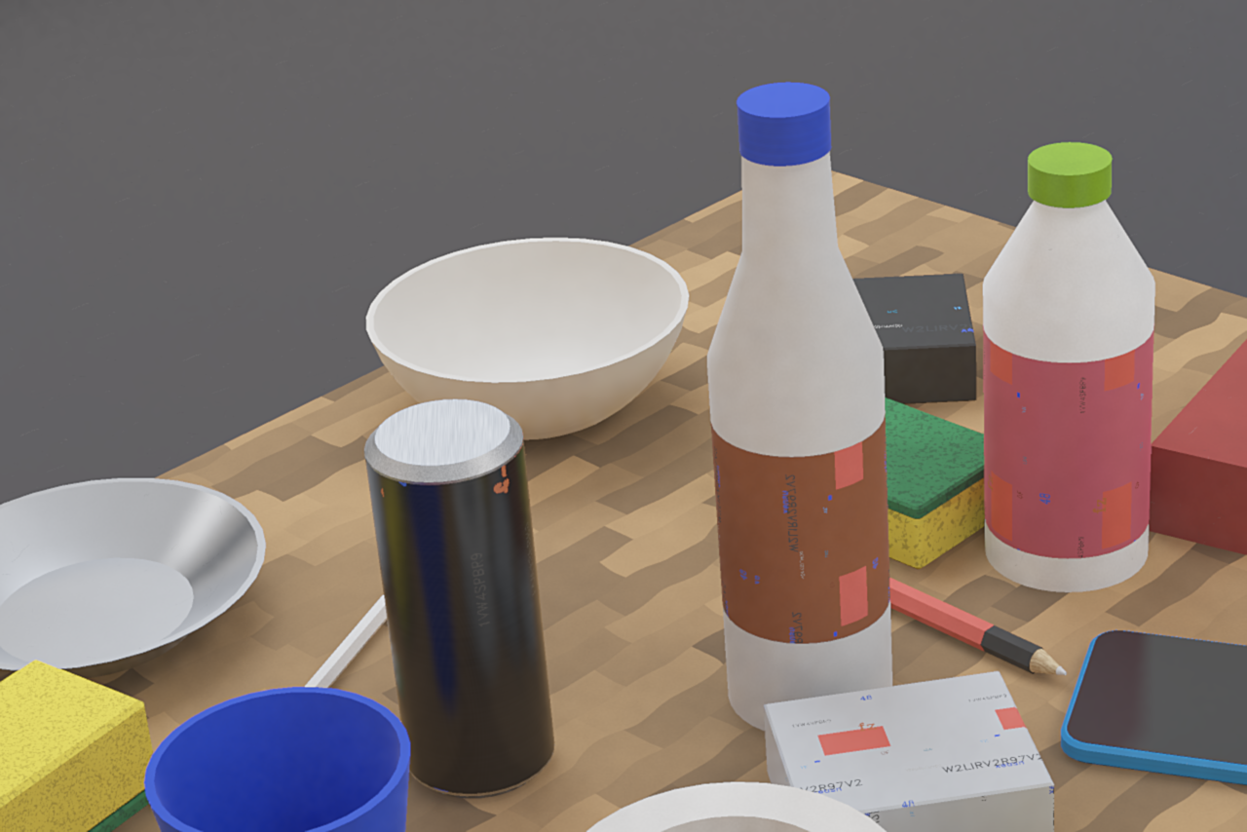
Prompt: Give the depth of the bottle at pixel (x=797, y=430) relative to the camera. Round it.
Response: roughly 35in

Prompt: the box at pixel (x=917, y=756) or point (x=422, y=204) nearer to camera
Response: the box at pixel (x=917, y=756)

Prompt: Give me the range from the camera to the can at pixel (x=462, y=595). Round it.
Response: roughly 35in

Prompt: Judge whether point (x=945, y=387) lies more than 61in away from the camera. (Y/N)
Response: N

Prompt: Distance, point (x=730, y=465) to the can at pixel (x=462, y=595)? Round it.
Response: roughly 4in

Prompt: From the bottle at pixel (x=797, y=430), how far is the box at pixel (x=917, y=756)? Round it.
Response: roughly 5in

